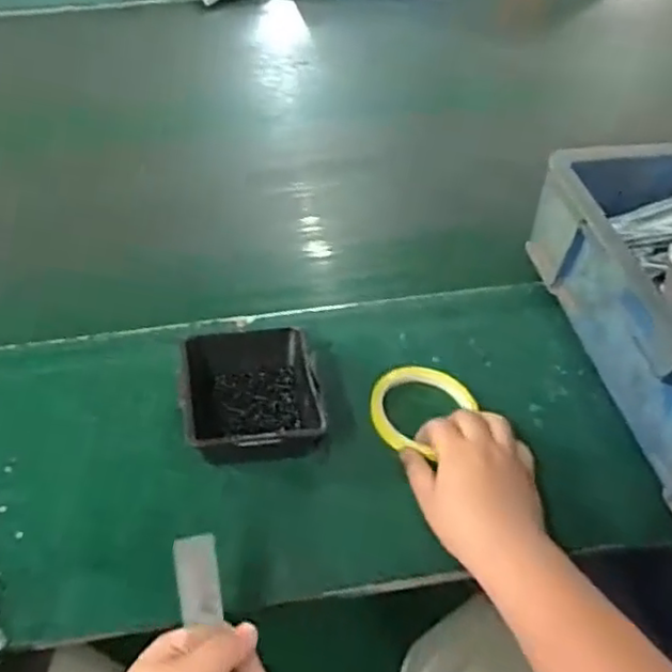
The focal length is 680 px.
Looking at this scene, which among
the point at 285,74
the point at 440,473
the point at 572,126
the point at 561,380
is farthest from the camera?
the point at 572,126

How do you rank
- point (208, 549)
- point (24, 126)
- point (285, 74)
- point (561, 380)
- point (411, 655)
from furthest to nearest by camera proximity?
point (285, 74) > point (24, 126) > point (411, 655) > point (561, 380) > point (208, 549)

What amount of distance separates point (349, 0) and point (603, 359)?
93.6 centimetres

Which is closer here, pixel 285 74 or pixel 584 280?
pixel 584 280

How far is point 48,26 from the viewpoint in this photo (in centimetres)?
132.4

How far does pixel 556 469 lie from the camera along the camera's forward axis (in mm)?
689

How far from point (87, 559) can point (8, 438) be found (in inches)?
5.57

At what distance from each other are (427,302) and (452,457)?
0.743 ft

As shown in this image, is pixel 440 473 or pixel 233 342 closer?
pixel 440 473

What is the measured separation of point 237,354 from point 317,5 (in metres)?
0.94

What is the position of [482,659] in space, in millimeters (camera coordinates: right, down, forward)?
(140, 320, 738)

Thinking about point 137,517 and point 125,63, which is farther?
point 125,63

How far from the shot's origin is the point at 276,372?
656 mm

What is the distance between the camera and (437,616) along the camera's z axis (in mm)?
823

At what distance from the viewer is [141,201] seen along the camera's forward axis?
1.33 m

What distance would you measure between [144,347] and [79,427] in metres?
0.10

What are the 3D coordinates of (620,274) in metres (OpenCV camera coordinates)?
(0.243, -0.057, 0.635)

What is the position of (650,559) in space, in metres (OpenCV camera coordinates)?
(0.473, 0.338, 1.164)

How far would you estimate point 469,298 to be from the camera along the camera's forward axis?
30.82 inches

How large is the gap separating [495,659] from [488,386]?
0.27 metres

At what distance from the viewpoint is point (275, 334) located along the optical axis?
2.162 feet

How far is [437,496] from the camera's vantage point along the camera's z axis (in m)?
0.57

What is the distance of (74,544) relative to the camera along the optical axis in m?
0.55
